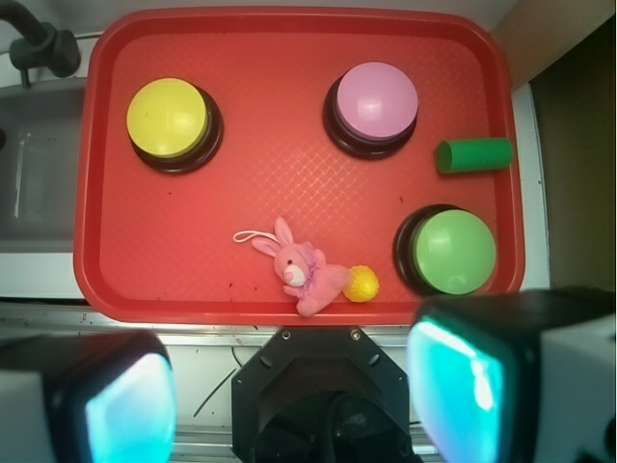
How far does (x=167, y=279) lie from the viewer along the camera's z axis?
0.296 meters

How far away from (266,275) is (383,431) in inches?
6.16

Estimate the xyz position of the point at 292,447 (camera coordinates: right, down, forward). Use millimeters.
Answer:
(0, 135, 198)

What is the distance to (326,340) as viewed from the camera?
274 mm

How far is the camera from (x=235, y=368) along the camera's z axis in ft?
0.967

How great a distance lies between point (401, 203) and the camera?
0.991 feet

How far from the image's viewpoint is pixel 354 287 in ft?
0.881

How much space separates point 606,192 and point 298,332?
0.294m

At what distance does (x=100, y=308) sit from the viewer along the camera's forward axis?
279 millimetres

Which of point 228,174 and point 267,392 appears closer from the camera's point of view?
point 267,392

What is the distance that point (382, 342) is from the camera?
290 millimetres

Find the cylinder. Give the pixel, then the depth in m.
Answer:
(472, 155), 0.276 m

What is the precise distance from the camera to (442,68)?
31.5cm

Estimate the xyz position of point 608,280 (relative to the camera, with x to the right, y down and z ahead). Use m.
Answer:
(0.272, 0.038, 0.245)

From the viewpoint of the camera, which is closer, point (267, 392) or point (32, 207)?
point (267, 392)

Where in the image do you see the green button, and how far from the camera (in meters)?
(452,251), 0.261 meters

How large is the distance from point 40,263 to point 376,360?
332 mm

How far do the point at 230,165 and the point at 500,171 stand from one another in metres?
0.261

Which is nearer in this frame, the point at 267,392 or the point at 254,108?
the point at 267,392
